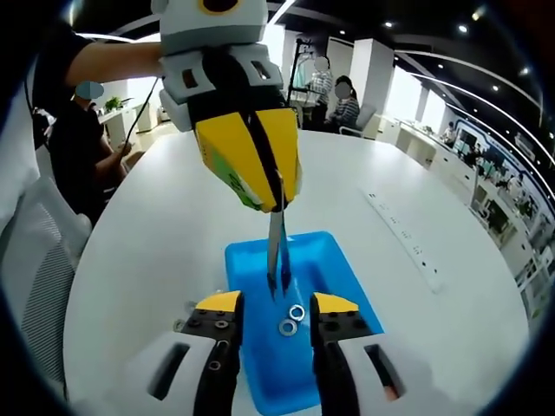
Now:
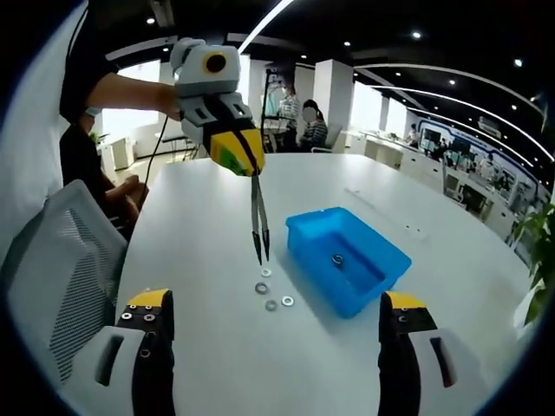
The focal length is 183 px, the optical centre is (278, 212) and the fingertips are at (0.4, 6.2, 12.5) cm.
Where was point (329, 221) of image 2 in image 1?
[308, 250]
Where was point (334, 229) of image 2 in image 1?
[312, 260]
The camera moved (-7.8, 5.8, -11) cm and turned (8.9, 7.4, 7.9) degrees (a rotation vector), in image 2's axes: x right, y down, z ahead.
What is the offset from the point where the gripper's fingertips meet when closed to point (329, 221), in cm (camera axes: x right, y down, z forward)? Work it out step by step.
Match in image 1: (308, 250)
Lens distortion: small
Corrected for the turn = (308, 250) rotated by (-8.9, -7.4, -7.9) degrees = (292, 277)
Disparity in y = 277 - 221 = 56 px
Pixels from centre = 277 - 212 = 65 px
Depth = (focal length * move down - pixels from centre * move ahead) / disparity = (183 * 5.8 - 65 * (-11)) / 56 = (1061.4 - (-715)) / 56 = 1776.4 / 56 = 31.7 cm
Right of the camera ≈ 9.0 cm
Down from the camera ≈ 1.7 cm
Offset = (right, down, depth) - fingertips = (9.0, 1.7, 31.7) - (0.4, 6.2, 12.5) = (8.6, -4.5, 19.2) cm
Between the fingers? no
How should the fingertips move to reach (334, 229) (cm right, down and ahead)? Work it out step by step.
Match in image 1: (312, 260)
Lens distortion: small
Corrected for the turn = (312, 260) rotated by (-8.9, -7.4, -7.9) degrees = (298, 287)
Disparity in y = 287 - 229 = 58 px
Pixels from centre = 287 - 212 = 75 px
Depth = (focal length * move down - pixels from centre * move ahead) / disparity = (183 * 5.8 - 75 * (-11)) / 58 = (1061.4 - (-825)) / 58 = 1886.4 / 58 = 32.5 cm
Right of the camera ≈ 10.2 cm
Down from the camera ≈ 3.1 cm
Offset = (right, down, depth) - fingertips = (10.2, 3.1, 32.5) - (0.4, 6.2, 12.5) = (9.8, -3.1, 20.0) cm
Between the fingers? no
